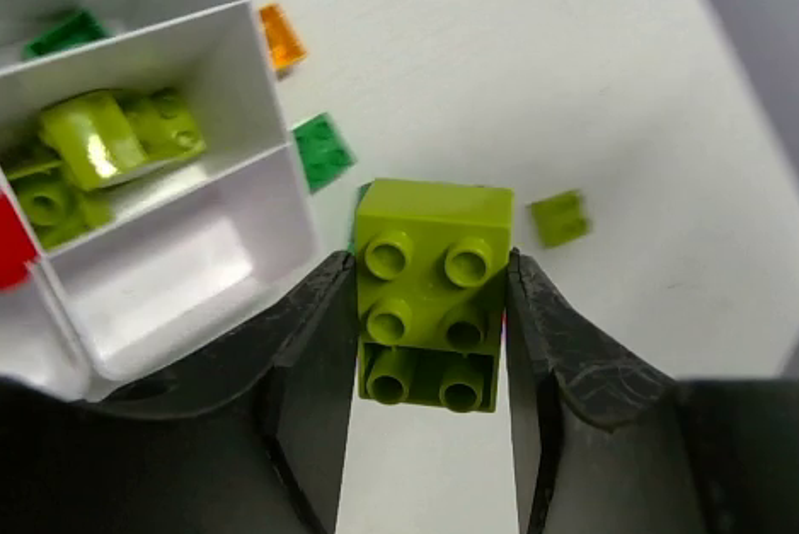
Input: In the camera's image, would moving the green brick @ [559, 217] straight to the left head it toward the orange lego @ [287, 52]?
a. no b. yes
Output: b. yes
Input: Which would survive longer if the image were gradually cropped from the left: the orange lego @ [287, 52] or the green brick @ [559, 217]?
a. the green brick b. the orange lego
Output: a. the green brick
